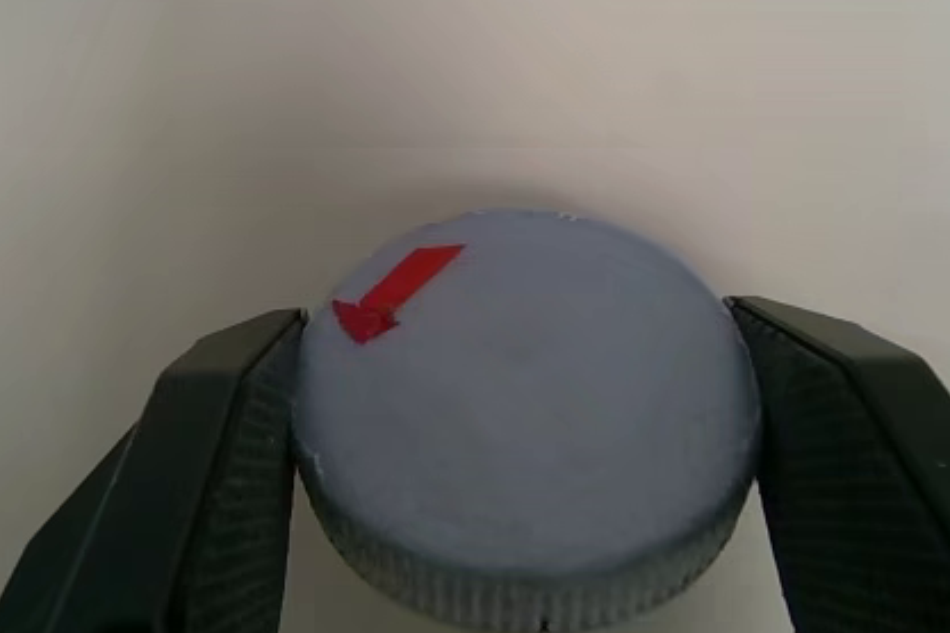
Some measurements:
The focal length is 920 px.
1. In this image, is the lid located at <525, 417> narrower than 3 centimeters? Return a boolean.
false
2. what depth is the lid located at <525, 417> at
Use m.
0.084 meters
